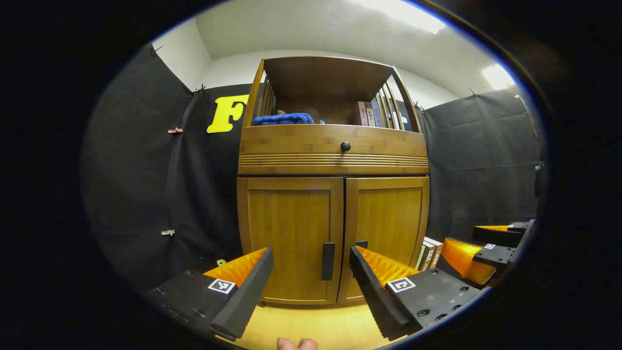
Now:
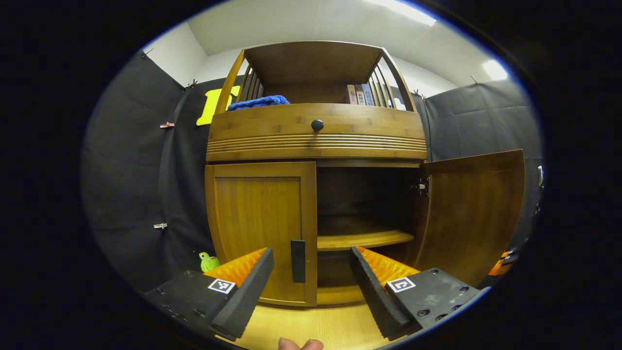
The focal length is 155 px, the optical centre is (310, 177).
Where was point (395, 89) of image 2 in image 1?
[400, 102]
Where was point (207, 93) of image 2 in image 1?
[217, 100]
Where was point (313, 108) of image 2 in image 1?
[340, 130]
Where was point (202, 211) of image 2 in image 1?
[213, 218]
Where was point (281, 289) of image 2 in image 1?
[305, 289]
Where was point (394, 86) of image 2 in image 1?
[400, 100]
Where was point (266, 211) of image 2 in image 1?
[299, 219]
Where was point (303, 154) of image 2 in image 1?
[333, 171]
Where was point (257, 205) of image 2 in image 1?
[291, 215]
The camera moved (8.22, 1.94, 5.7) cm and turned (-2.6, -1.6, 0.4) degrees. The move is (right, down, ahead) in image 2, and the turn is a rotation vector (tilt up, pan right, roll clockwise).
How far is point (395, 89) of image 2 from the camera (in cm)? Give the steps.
In image 1: (400, 102)
Lens distortion: too large to triangulate
Estimated depth ≈ 87.0 cm
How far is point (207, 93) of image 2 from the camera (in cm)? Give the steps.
In image 1: (217, 100)
Lens distortion: too large to triangulate
Estimated depth ≈ 74.2 cm
